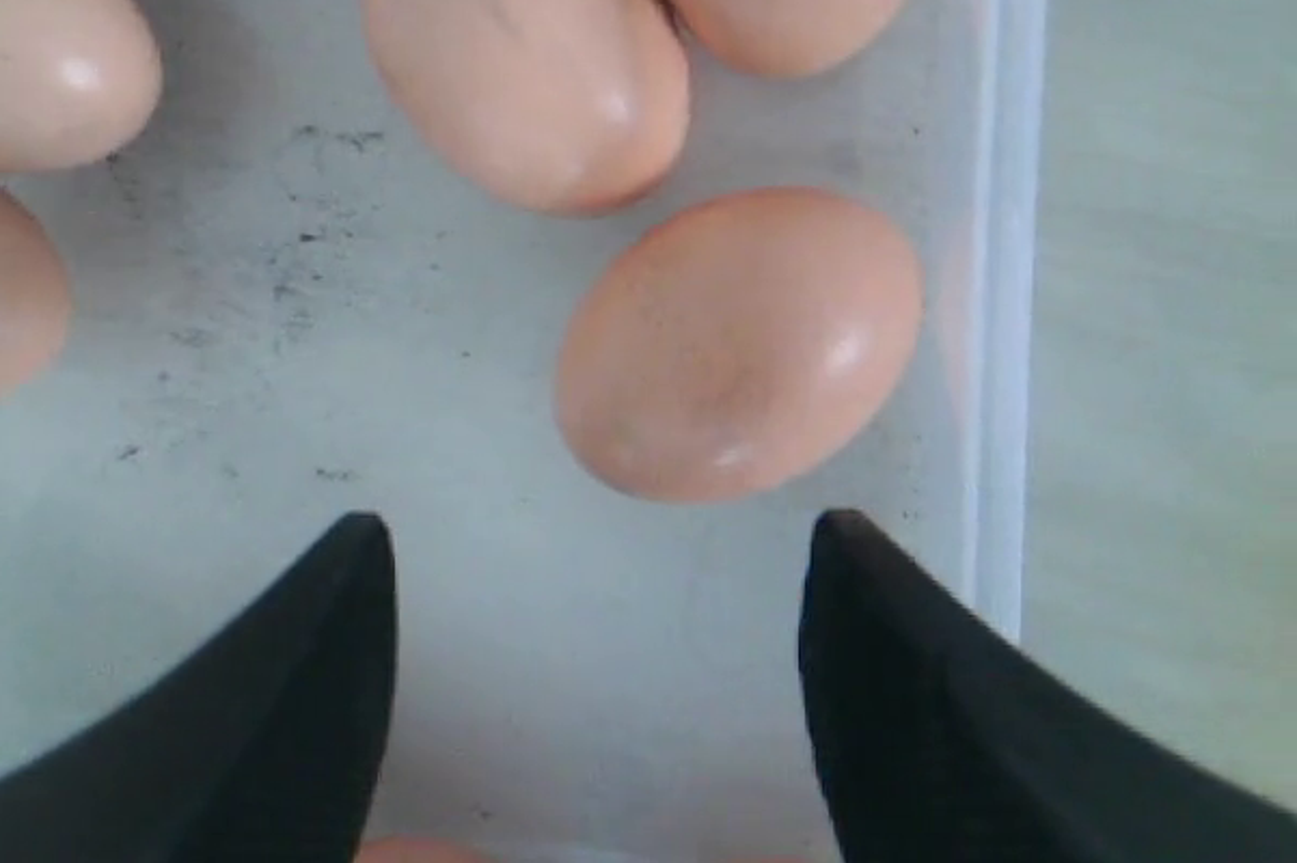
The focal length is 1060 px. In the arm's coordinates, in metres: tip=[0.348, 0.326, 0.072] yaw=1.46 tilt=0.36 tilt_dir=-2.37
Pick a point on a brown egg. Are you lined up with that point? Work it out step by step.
Brown egg: at (747, 337)
Going straight down, the gripper lands at: (651, 511)
Error right in the image: about 0.012 m
Error up in the image: about 0.025 m
Image right, in the arm's axes = (cos(yaw), sin(yaw)) = (cos(1.46), sin(1.46)) = (0.111, 0.994)
Image up, in the arm's axes = (-sin(yaw), cos(yaw)) = (-0.994, 0.111)
Move = error right * image right + error up * image up = 0.012 * (0.111, 0.994) + 0.025 * (-0.994, 0.111) = (-0.024, 0.015) m
New position = tip + move = (0.348, 0.326) + (-0.024, 0.015) = (0.324, 0.341) m
Distance to move = sqrt((-0.024)^2 + 0.015^2) = 0.028 m
Lined up (within 0.02 m)? 0.028 >= 0.02, so no
